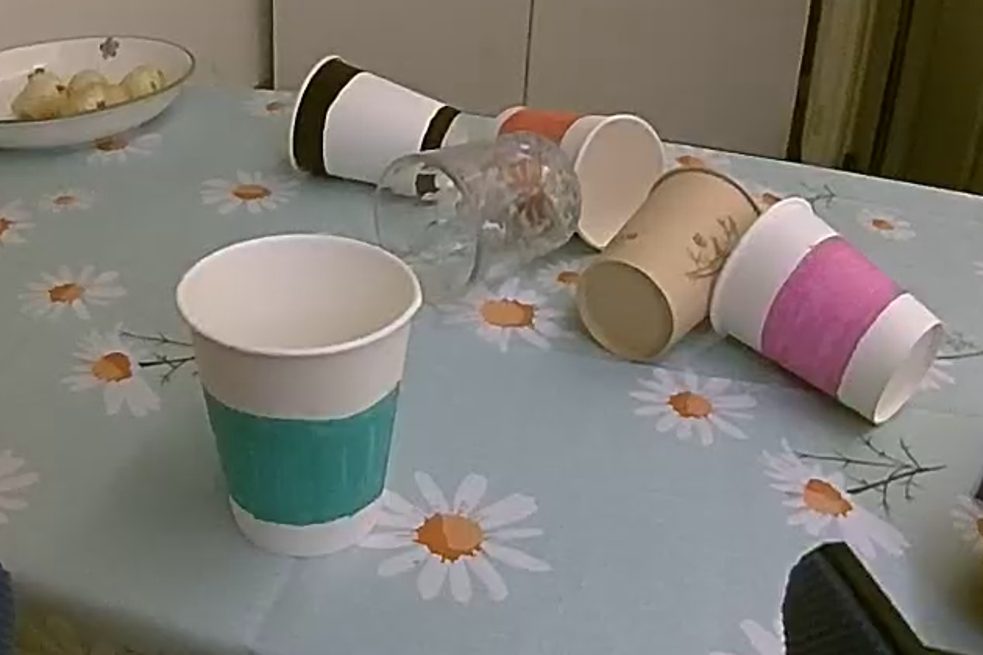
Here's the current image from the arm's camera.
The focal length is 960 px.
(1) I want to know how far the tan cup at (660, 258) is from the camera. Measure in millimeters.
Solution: 407 millimeters
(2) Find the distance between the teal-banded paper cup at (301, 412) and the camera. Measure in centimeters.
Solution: 28.1 centimeters
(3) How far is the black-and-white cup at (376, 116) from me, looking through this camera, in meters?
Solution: 0.554 meters
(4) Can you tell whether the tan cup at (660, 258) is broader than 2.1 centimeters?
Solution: Yep
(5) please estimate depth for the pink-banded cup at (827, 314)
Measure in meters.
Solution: 0.377 meters
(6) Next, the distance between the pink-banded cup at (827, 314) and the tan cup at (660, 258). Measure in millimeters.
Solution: 78 millimeters
